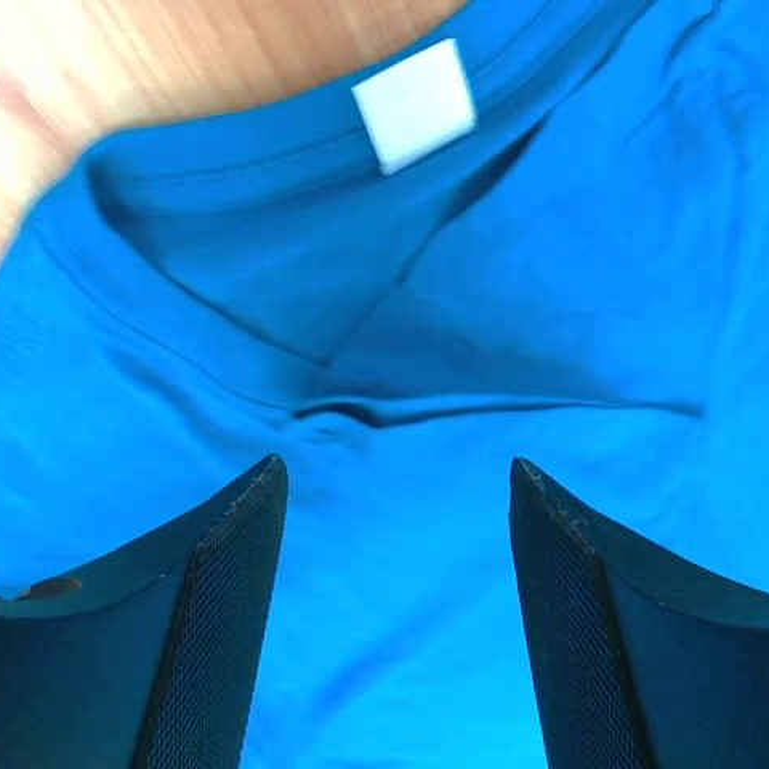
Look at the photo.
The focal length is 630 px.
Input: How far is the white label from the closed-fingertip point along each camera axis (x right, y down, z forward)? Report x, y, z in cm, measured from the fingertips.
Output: (0.5, -8.8, -0.1)
